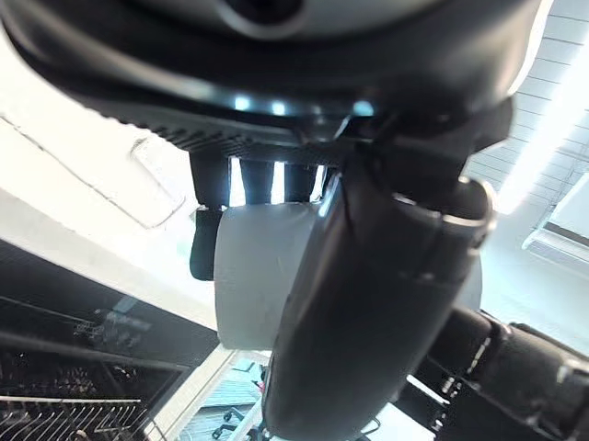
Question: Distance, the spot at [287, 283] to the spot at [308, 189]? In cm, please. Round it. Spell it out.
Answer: five centimetres

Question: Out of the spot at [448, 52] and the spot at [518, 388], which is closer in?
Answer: the spot at [448, 52]

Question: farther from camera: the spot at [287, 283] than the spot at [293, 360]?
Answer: yes

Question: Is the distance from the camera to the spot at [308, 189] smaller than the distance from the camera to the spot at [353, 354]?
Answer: no

